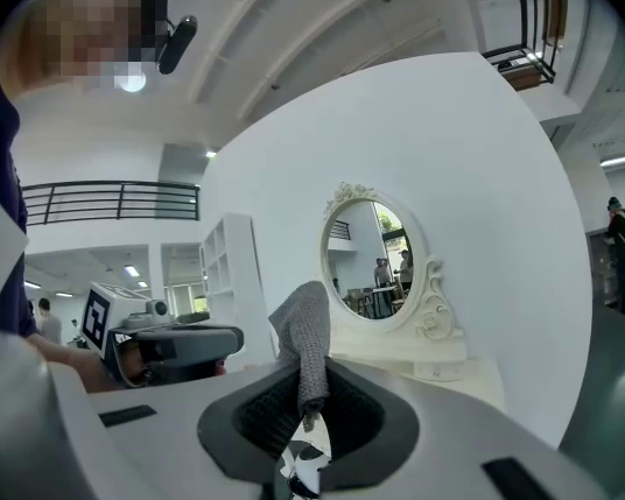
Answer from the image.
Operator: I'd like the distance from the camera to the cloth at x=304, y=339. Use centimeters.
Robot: 10.1 centimeters
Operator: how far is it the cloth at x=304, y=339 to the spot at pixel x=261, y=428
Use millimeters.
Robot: 55 millimeters
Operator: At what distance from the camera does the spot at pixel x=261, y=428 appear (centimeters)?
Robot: 5.4 centimeters
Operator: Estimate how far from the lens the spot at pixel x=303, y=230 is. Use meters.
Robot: 1.004 meters
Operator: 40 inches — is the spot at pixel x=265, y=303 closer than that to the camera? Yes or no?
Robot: No
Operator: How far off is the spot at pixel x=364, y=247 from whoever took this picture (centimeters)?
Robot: 77.5 centimeters
